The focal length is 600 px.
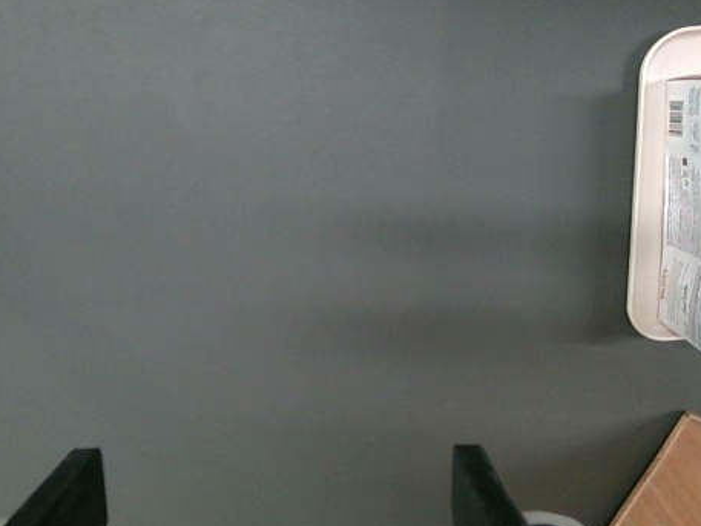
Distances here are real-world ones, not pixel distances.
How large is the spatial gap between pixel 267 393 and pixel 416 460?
0.527 ft

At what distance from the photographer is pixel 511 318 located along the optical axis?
0.548m

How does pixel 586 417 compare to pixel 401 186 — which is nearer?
pixel 401 186

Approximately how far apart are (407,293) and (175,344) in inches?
8.66

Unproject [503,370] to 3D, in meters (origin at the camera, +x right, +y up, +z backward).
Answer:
(0.142, -0.100, -0.562)

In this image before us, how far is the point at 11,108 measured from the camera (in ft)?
1.602

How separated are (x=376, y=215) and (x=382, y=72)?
4.68 inches

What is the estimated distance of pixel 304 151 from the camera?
0.503 m

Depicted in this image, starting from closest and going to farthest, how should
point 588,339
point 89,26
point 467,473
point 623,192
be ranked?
point 467,473, point 89,26, point 623,192, point 588,339

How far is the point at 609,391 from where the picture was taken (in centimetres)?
57.0

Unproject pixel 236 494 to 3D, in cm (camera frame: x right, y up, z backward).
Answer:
(-11.5, -23.4, -59.4)

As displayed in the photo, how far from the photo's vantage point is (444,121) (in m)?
0.500

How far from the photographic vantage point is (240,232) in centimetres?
52.1

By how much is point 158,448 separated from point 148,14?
401 mm

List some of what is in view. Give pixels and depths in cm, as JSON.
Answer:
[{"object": "tray", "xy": [646, 190], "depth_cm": 51.6}]

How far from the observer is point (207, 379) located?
0.559 metres

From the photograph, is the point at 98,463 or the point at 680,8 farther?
the point at 680,8

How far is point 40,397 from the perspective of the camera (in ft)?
1.845
